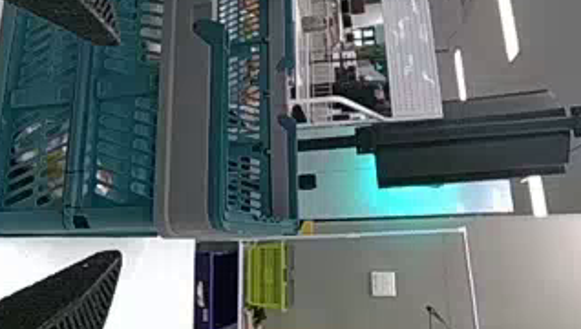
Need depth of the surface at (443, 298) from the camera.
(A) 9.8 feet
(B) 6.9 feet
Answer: B
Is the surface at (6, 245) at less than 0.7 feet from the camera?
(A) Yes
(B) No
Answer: B
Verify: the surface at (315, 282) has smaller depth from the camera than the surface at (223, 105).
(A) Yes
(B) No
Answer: B
